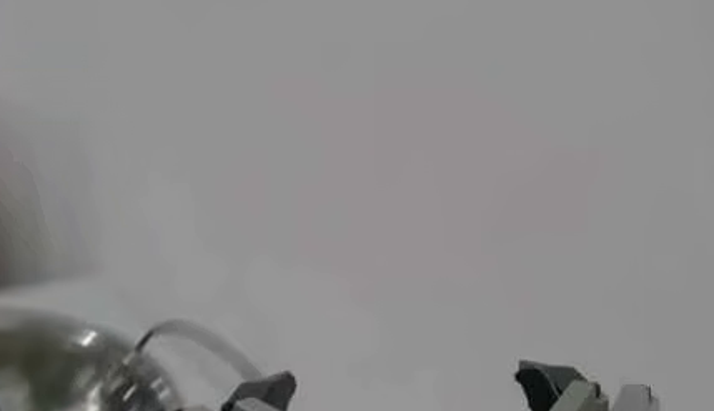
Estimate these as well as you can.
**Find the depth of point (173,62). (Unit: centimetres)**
Looks like 66.0 cm.

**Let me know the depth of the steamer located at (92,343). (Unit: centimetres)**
It's about 40.8 cm away.

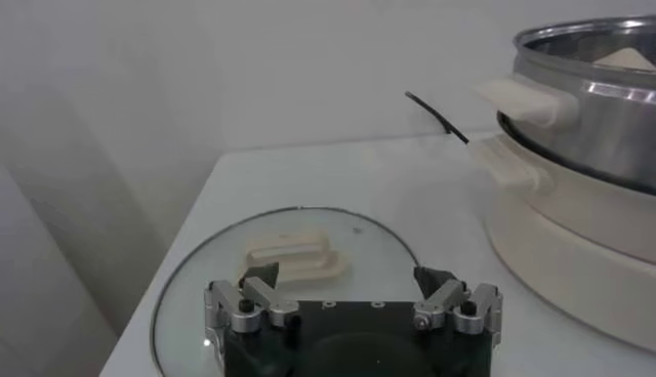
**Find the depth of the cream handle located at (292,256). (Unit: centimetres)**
Looks like 33.1 cm.

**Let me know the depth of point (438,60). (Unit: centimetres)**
It's about 58.8 cm away.

